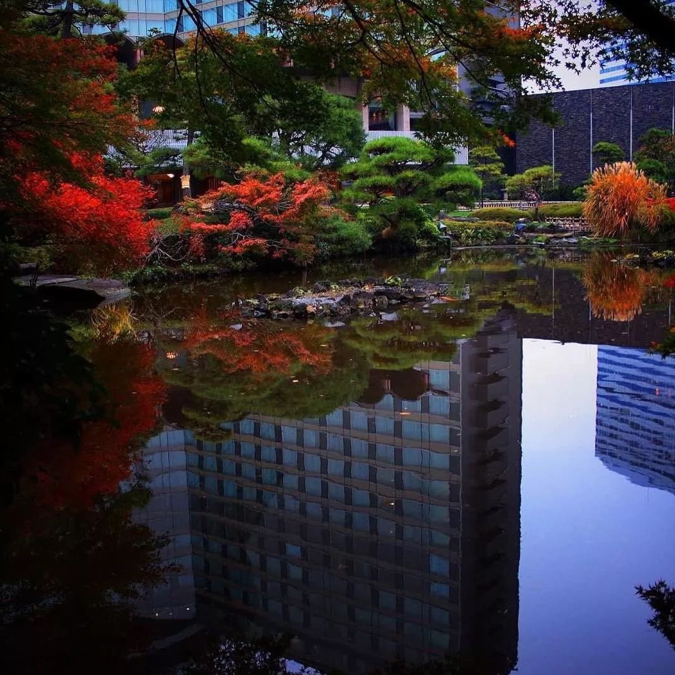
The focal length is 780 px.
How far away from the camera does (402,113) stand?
43.5 metres

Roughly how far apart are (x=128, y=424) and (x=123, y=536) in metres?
2.46

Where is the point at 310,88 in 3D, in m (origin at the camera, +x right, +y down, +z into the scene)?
(-0.32, -2.94, 9.20)

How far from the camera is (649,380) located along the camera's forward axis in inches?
366

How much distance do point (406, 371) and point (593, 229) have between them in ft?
78.0

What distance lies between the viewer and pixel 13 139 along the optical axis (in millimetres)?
11352

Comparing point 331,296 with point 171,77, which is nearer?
point 171,77

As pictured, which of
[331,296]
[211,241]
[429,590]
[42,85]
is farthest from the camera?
[211,241]

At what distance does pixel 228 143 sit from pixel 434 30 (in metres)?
3.11

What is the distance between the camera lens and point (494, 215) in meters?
40.4

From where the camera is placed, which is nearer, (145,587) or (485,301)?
(145,587)

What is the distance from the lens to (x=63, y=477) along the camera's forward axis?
6231mm

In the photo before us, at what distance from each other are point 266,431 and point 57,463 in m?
2.00

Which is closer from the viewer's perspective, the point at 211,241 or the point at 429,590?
the point at 429,590

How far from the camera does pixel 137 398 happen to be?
349 inches

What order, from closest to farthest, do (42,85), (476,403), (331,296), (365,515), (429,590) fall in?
(429,590), (365,515), (476,403), (42,85), (331,296)

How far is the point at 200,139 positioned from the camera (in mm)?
21209

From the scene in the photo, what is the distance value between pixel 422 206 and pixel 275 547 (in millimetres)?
24386

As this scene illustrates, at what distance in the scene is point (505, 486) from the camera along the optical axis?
6.17 meters

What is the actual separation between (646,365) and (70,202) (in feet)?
31.7

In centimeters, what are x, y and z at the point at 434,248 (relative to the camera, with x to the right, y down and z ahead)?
(402, -370, 3238)

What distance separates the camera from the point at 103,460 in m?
6.70

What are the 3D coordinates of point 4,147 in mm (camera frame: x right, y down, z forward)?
(-4842, -2765, 11336)
